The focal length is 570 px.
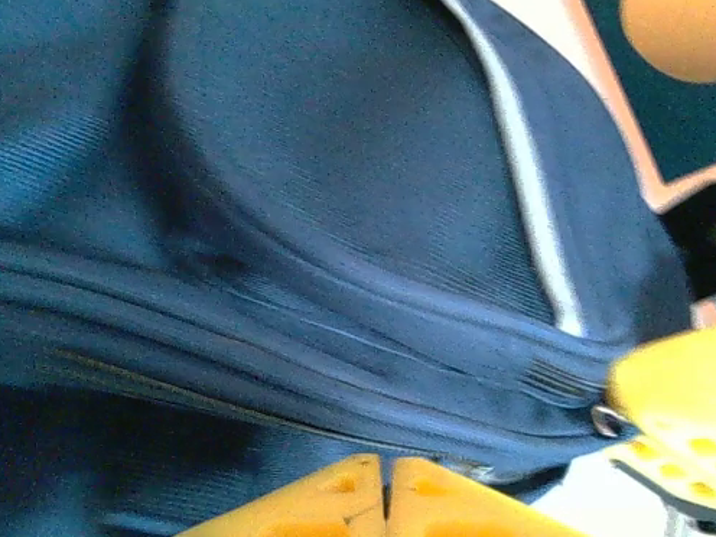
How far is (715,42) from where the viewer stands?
0.53 metres

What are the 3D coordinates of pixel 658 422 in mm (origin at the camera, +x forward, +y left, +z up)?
(150, -81, -41)

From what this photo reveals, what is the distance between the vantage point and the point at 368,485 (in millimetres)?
79

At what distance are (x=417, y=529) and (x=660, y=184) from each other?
23.60 inches

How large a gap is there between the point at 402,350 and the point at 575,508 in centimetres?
36.4

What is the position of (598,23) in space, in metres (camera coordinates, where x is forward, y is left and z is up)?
(0.575, -0.244, 0.248)

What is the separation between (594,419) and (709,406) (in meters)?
0.03

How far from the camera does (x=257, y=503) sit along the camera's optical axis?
0.246 feet

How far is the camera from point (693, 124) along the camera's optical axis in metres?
0.55

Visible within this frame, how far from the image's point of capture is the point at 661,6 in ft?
1.78

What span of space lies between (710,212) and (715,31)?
417 millimetres

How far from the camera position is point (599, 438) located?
0.15m

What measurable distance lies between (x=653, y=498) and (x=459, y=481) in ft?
1.89

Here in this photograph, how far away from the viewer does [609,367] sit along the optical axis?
15.3 cm

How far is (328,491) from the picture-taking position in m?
0.08

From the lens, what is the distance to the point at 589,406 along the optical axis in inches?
5.96

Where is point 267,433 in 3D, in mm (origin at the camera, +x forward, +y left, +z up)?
(117, 19, -34)
